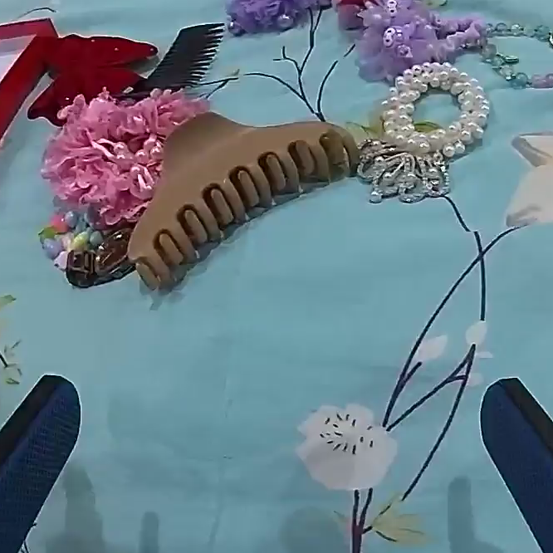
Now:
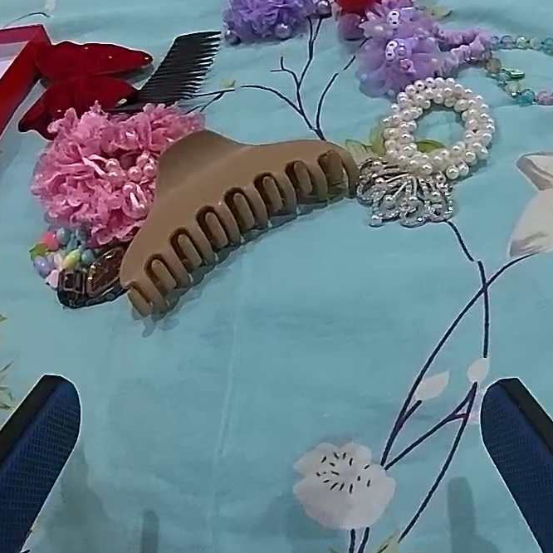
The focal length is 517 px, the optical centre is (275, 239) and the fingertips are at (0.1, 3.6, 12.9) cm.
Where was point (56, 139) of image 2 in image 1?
[65, 125]
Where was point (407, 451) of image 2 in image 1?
[408, 412]
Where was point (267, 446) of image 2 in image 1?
[271, 410]
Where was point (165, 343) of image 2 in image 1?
[172, 315]
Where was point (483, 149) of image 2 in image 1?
[479, 129]
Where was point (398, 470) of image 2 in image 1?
[400, 431]
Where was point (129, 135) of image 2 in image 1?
[137, 120]
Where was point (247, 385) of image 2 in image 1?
[251, 353]
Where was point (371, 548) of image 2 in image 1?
[374, 509]
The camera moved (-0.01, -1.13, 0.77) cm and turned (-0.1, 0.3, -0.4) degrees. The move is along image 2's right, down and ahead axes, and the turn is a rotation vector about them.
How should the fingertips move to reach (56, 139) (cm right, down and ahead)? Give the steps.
Same point in image 1: (65, 125)
Lens distortion: too large to triangulate
Depth by eye: about 26.9 cm
Right of the camera: about -12.3 cm
Down from the camera: about -5.6 cm
Offset = (right, down, depth) - fingertips = (-12.3, -5.6, 26.9) - (0.1, 3.6, 12.9) = (-12.4, -9.2, 14.0) cm
Between the fingers? no
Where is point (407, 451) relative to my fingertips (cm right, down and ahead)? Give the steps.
Same point in image 1: (408, 412)
Lens distortion: too large to triangulate
Depth by eye: about 15.5 cm
Right of the camera: about 4.3 cm
Down from the camera: about 6.9 cm
Offset = (right, down, depth) - fingertips = (4.3, 6.9, 15.5) - (0.1, 3.6, 12.9) = (4.2, 3.3, 2.6) cm
Between the fingers? no
